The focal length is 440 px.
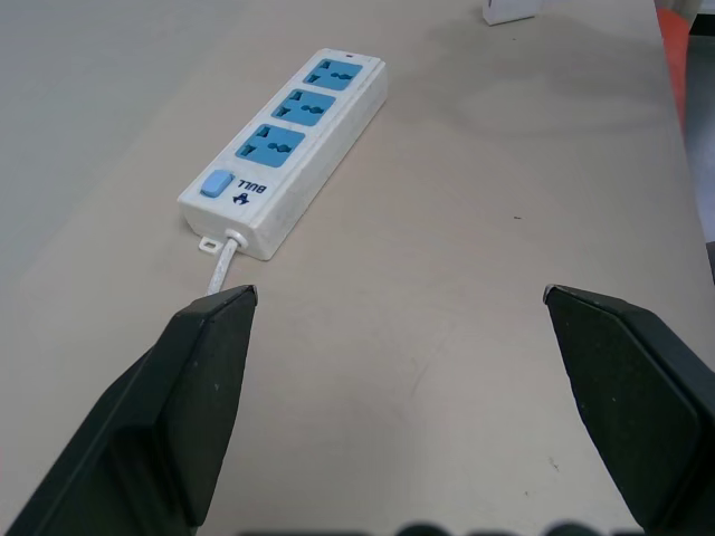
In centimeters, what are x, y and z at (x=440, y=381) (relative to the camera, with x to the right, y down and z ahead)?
(4.0, 5.5, 21.5)

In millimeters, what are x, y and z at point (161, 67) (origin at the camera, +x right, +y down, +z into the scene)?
(-177, -182, 392)

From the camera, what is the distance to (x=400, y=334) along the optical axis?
229 millimetres

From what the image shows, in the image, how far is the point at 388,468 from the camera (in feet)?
0.637

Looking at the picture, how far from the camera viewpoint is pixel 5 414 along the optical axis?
0.223 meters

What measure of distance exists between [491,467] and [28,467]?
21.5cm

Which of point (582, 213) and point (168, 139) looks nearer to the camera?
point (582, 213)

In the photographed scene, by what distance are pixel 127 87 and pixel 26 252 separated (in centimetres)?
17.6

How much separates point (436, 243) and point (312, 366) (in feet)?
0.332

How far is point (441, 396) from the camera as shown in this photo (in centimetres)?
21.1

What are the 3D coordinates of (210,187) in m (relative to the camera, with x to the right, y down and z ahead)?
(-0.082, -0.046, 0.246)

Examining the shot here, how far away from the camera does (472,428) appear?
202mm

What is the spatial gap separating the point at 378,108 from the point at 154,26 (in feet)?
0.908

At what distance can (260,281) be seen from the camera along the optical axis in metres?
0.256

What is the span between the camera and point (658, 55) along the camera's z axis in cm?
34.2

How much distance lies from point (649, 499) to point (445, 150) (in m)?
0.263

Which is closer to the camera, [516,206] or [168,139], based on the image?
[516,206]

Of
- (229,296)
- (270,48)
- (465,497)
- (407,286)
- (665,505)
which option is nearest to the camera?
(665,505)

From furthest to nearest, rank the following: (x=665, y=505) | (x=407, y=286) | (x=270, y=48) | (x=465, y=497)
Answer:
(x=270, y=48), (x=407, y=286), (x=465, y=497), (x=665, y=505)

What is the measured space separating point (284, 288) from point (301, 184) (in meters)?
0.063

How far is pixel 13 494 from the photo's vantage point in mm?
199

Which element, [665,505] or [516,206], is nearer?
[665,505]

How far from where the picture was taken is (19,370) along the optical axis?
237 millimetres
